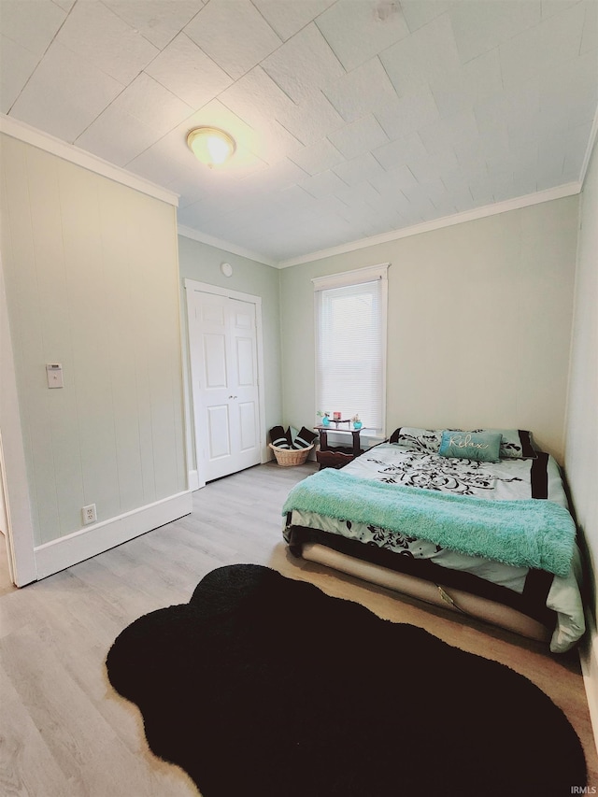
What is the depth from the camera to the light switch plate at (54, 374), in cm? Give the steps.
Edge pixels: (53, 363), (55, 388)
Physical span across the view ≈ 16.3 cm
Span in the image = √((55 − 53)² + (388 − 363)²) = 25 px
Focal length ≈ 310 px
Depth = focal length × physical span ÷ span in the image = 310 × 16.3 ÷ 25 = 202.1 cm
